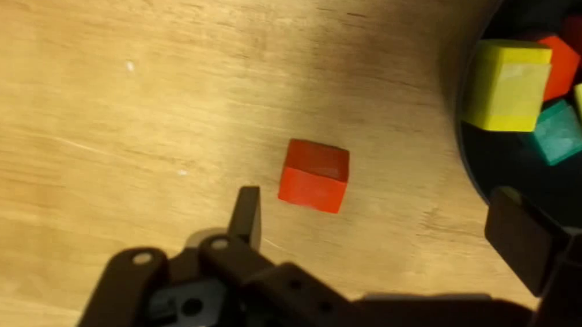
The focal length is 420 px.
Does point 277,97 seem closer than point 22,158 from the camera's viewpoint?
Yes

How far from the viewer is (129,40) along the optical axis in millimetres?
264

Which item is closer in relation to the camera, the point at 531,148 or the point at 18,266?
the point at 531,148

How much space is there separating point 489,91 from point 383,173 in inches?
4.04

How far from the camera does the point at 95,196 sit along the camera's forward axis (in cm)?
31.0

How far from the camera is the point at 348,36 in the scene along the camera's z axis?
25.6 cm

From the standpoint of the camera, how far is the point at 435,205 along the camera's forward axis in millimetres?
296

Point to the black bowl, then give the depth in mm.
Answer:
(577, 199), 251 mm

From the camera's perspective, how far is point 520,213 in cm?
13.6

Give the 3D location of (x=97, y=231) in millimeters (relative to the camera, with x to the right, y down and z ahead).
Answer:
(-145, 51, 322)

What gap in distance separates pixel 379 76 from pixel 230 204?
137mm

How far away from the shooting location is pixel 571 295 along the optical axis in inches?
3.38

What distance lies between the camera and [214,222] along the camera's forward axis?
0.312 metres

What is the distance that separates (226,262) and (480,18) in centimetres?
22.0

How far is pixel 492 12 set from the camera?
0.185m

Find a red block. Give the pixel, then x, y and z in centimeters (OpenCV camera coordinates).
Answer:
(314, 176), at (1.4, 0.8, 25.7)

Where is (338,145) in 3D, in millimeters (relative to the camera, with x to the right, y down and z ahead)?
(32, -12, 283)

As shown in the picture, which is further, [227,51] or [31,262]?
[31,262]

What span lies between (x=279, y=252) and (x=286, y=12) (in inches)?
6.74
